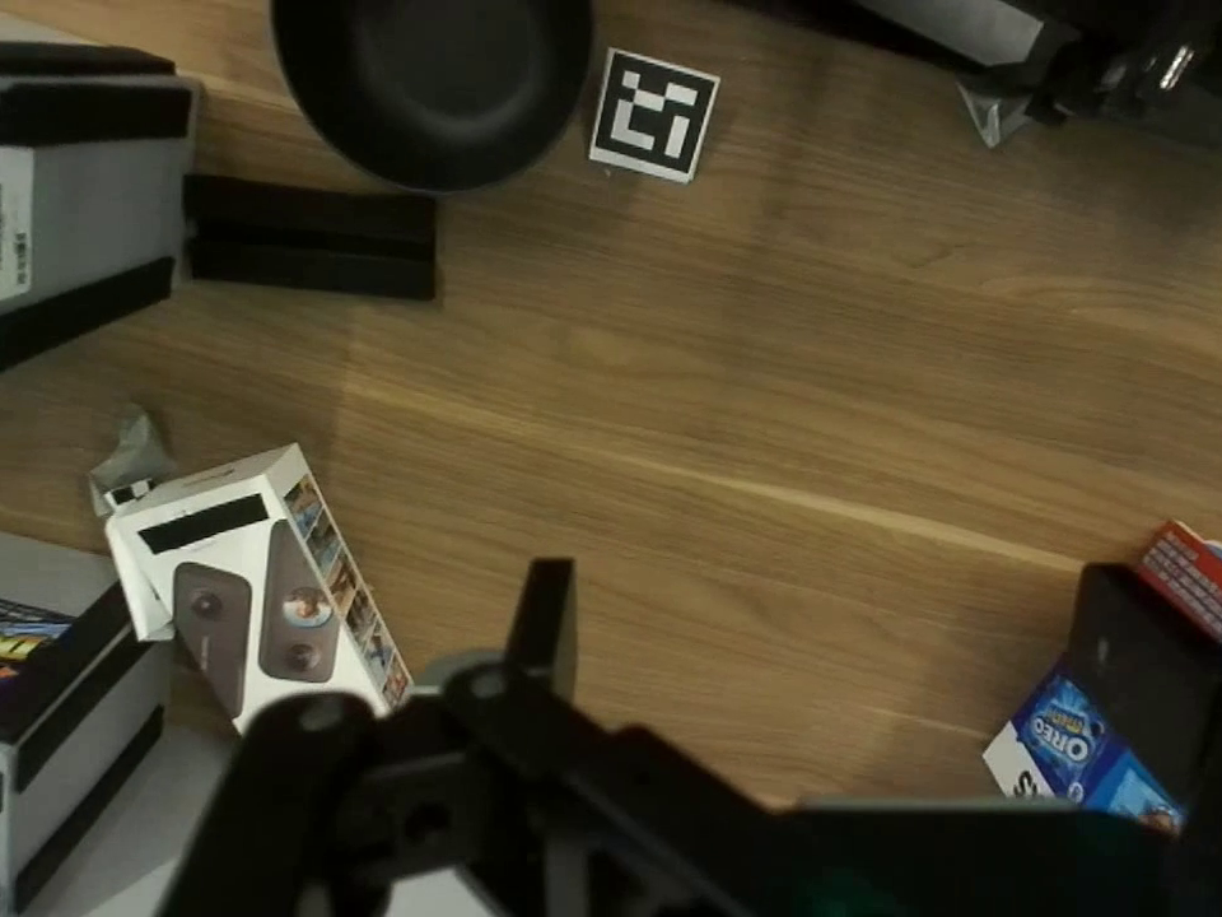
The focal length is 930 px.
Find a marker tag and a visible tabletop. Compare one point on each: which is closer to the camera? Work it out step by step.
Marker tag: at (656, 113), depth ≈ 56.3 cm
Visible tabletop: at (802, 355), depth ≈ 62.9 cm
Compare the depths: 56.3 < 62.9
Closer to the camera: marker tag
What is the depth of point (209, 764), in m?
0.767
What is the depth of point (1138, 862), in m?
0.088
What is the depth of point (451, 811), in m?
0.114
